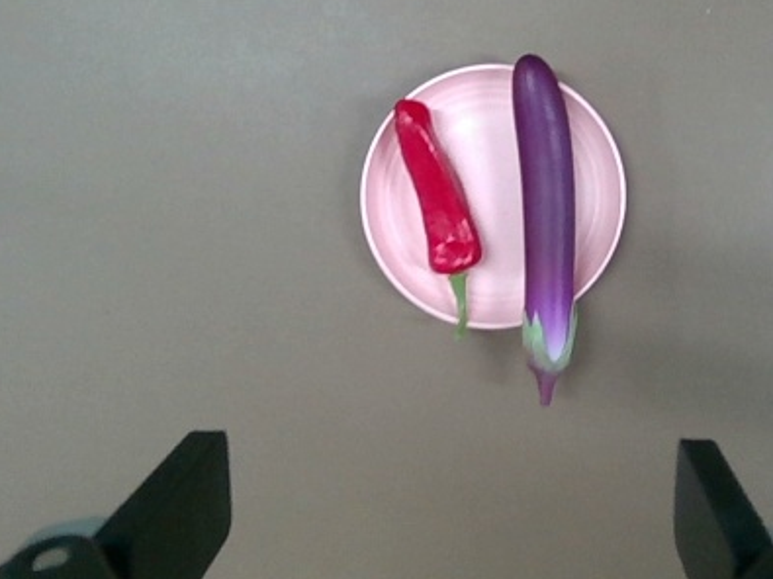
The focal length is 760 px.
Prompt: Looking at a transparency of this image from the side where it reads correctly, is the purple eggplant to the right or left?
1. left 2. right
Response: 2. right

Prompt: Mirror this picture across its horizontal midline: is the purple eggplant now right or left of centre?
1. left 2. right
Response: 2. right

